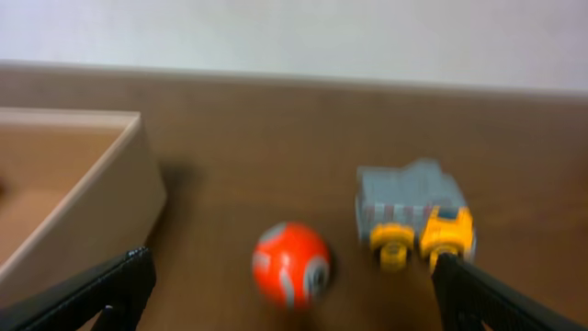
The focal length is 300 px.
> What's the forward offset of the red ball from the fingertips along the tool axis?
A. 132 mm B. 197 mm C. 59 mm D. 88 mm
D
